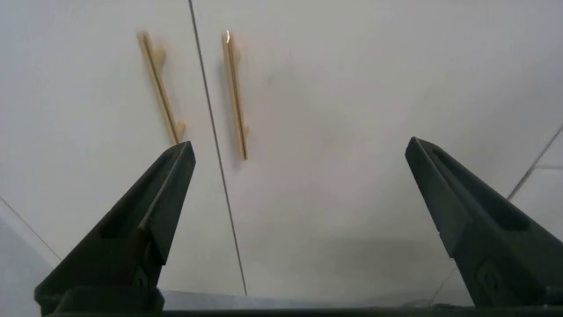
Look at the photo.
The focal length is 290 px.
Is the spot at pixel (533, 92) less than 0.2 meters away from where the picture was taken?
No.
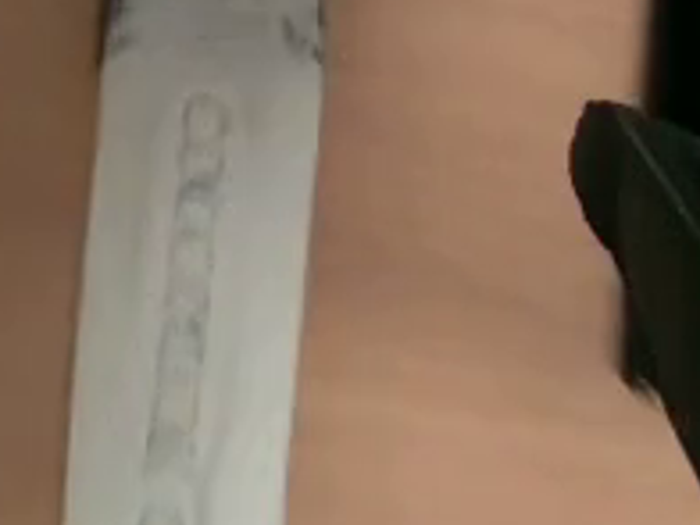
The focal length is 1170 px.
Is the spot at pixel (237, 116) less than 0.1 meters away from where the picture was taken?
No.
